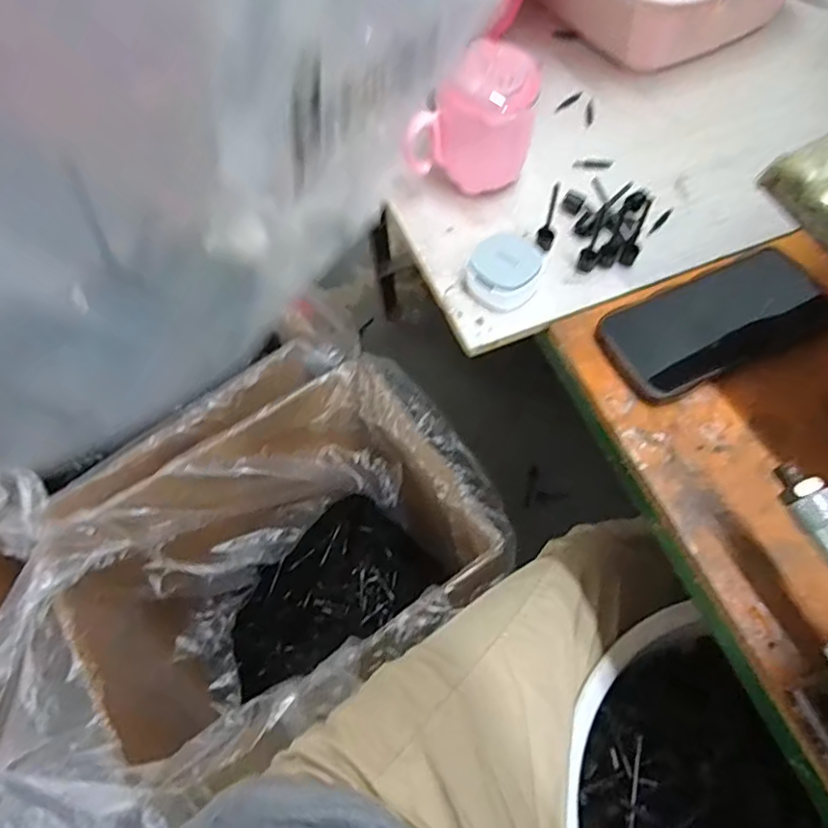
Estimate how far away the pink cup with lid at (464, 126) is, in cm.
48.8
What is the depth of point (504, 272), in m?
0.446
